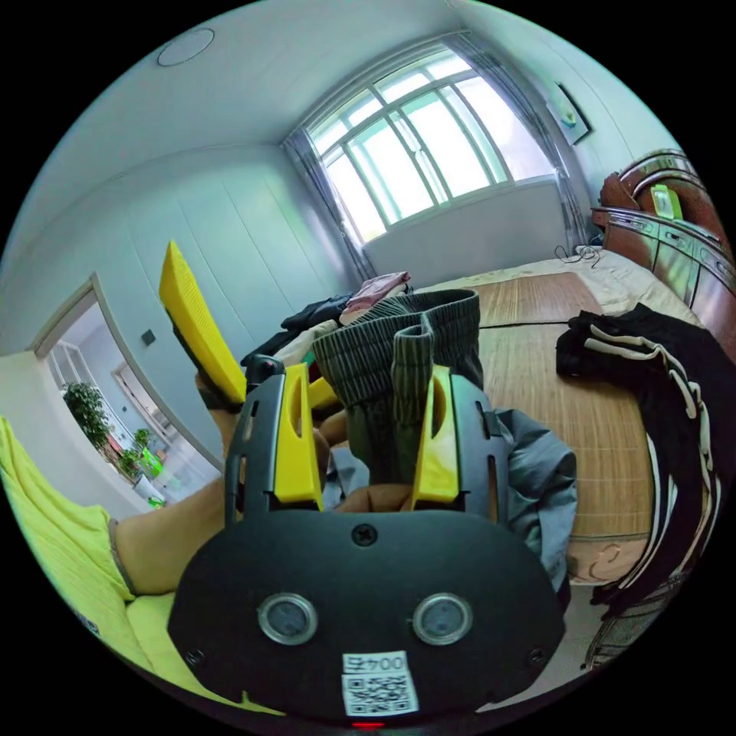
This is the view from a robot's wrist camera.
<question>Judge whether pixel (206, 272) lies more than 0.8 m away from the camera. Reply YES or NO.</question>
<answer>YES</answer>
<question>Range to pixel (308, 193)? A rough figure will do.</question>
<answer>2.4 m</answer>
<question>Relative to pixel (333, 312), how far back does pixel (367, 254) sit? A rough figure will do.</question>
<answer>1.5 m</answer>
